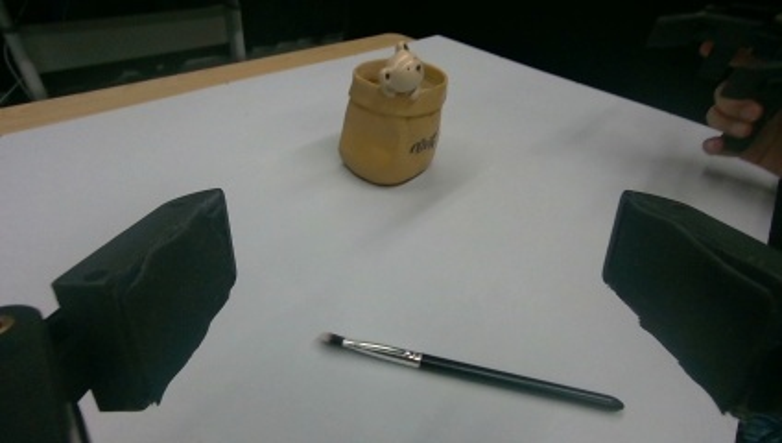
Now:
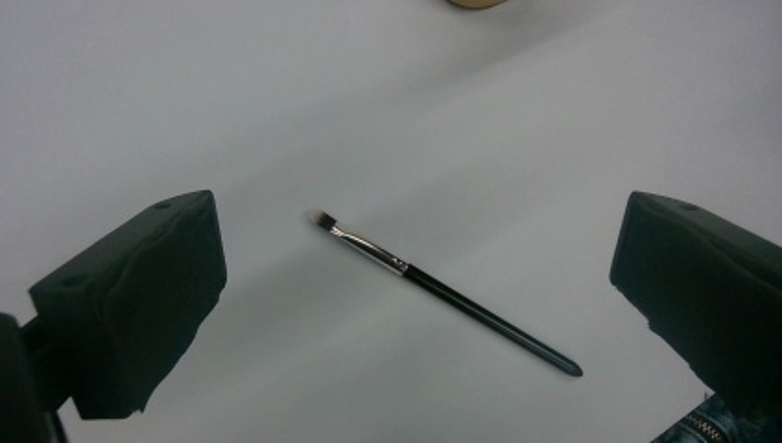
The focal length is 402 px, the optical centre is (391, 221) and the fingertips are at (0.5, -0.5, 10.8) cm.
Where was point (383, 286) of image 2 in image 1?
[407, 381]
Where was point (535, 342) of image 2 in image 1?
[569, 388]
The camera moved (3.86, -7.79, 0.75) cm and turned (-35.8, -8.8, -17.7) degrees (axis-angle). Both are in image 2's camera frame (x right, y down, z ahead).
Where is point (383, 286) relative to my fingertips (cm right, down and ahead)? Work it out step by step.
Match in image 1: (407, 381)
Lens distortion: small
Without the rotation = (407, 381) rotated by (35.8, 8.8, 17.7) degrees = (459, 131)
Disparity in y = 131 - 286 = -155 px
Pixels from centre = 131 - 221 = -90 px
Depth = (focal length * move down - pixels from centre * move ahead) / disparity = (402 * (-7.79) - (-90) * 0.75) / (-155) = (-3131.58 - (-67.5)) / (-155) = -3064.08 / (-155) = 19.8 cm
Right of the camera = (x - centre x) * depth / focal length = (383 - 391) * 19.8 / 402 = -0.4 cm
Down from the camera = (y - centre y) * depth / focal length = (286 - 221) * 19.8 / 402 = 3.2 cm
From the fingertips = (right, down, depth) - fingertips = (-0.4, 3.2, 19.8) - (0.5, -0.5, 10.8) = (-0.9, 3.7, 9.0) cm
Between the fingers? no
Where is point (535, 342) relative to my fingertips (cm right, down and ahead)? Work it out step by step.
Match in image 1: (569, 388)
Lens distortion: small
Without the rotation = (569, 388) rotated by (35.8, 8.8, 17.7) degrees = (607, 187)
Disparity in y = 187 - 342 = -155 px
Pixels from centre = 187 - 221 = -34 px
Depth = (focal length * move down - pixels from centre * move ahead) / disparity = (402 * (-7.79) - (-34) * 0.75) / (-155) = (-3131.58 - (-25.5)) / (-155) = -3106.08 / (-155) = 20.0 cm
Right of the camera = (x - centre x) * depth / focal length = (535 - 391) * 20.0 / 402 = 7.2 cm
Down from the camera = (y - centre y) * depth / focal length = (342 - 221) * 20.0 / 402 = 6.0 cm
From the fingertips = (right, down, depth) - fingertips = (7.2, 6.0, 20.0) - (0.5, -0.5, 10.8) = (6.7, 6.5, 9.2) cm
Between the fingers? no
